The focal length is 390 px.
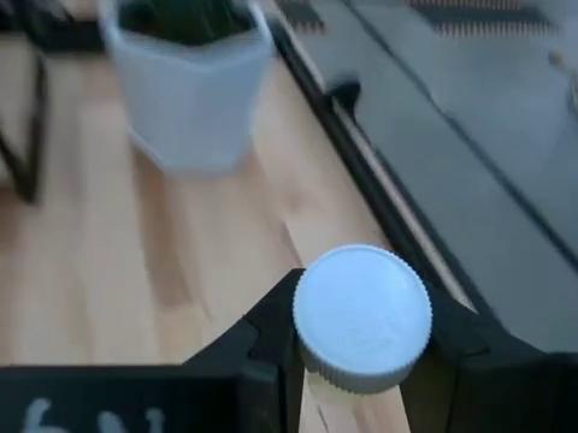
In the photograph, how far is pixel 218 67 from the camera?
1.002 ft

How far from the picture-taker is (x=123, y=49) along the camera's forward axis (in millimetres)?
296

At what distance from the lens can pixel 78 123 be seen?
1.388 feet

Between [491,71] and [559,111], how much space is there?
1.683 ft

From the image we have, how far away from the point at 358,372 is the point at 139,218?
329 millimetres

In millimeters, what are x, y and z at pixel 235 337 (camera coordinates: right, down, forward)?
(-9, 21, 66)

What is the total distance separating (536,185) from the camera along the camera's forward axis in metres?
1.90

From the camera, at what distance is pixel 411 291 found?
7.1 cm

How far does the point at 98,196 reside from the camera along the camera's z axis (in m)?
0.36

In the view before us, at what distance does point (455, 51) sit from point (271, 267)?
9.803 feet

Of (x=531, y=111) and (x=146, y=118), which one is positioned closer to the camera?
(x=146, y=118)

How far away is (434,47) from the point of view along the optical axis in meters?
2.75

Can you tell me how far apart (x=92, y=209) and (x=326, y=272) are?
0.34m

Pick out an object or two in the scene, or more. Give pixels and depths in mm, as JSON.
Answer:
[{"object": "bottle", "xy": [363, 315], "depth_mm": 69}]

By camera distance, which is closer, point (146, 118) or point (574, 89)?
point (146, 118)

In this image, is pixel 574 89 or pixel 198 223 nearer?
pixel 198 223

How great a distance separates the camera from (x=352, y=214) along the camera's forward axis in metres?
0.41

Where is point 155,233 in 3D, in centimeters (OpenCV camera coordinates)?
(-11.9, 1.6, 35.0)
